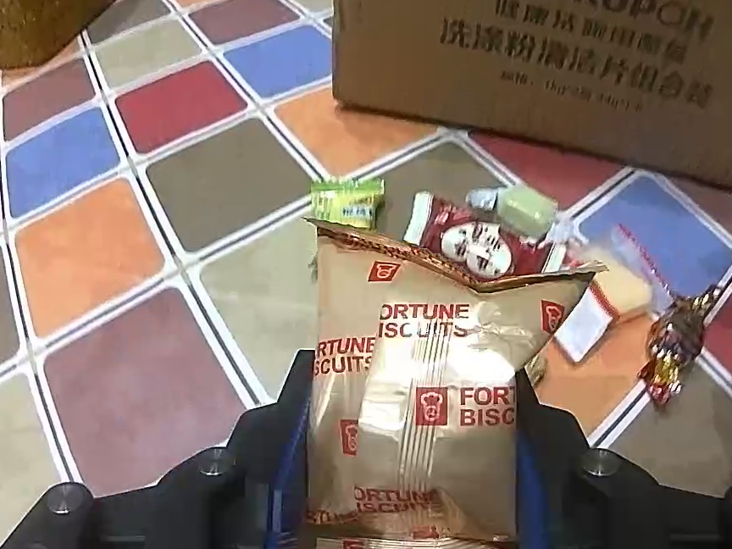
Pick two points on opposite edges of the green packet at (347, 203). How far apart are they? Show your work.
Real size ≈ 3.0 cm
Opposite edges: (311, 203), (380, 203)
Size in the image = 380 - 311 = 69 px
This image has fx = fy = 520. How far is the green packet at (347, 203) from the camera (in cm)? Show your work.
Distance from the camera = focal length * real size / size in the image = 520 * 3.0 / 69 = 22.6 cm
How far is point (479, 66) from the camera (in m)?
0.233
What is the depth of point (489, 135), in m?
0.267
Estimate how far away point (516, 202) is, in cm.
22.3
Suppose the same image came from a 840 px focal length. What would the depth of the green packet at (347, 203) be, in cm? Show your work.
Distance from the camera = focal length * real size / size in the image = 840 * 3.0 / 69 = 36.5 cm
